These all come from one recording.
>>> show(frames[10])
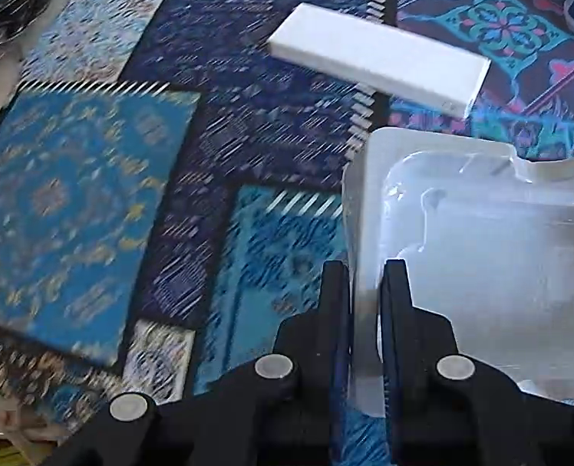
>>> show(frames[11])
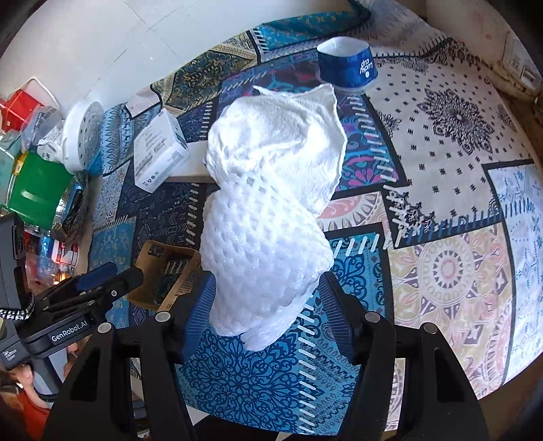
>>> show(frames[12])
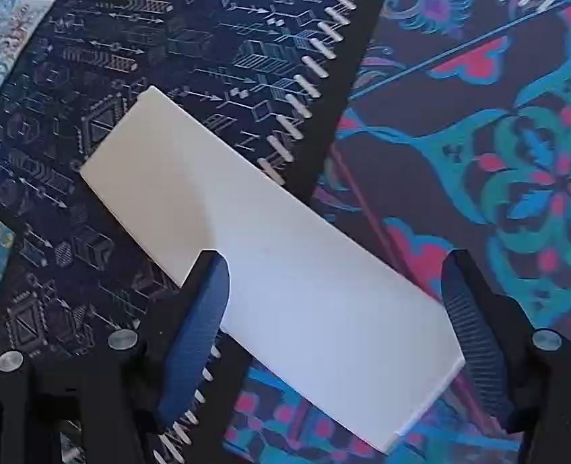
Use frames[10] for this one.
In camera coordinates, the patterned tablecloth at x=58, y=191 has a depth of 12 inches.
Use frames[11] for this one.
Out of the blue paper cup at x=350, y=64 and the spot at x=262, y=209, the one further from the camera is the blue paper cup at x=350, y=64.
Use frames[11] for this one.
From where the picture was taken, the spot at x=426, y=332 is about 2 inches away.
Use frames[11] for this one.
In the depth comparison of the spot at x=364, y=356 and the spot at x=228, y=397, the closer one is the spot at x=364, y=356.
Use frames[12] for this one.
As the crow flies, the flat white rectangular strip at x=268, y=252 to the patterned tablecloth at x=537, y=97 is 5 inches.
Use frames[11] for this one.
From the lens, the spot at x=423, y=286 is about 5 inches away.
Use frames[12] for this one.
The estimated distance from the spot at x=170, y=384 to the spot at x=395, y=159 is 4 inches.
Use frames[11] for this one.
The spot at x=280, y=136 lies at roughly 6 inches from the camera.
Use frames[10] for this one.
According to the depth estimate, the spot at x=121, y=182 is 12 inches from the camera.
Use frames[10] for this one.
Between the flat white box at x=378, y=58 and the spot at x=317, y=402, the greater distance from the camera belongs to the flat white box at x=378, y=58.
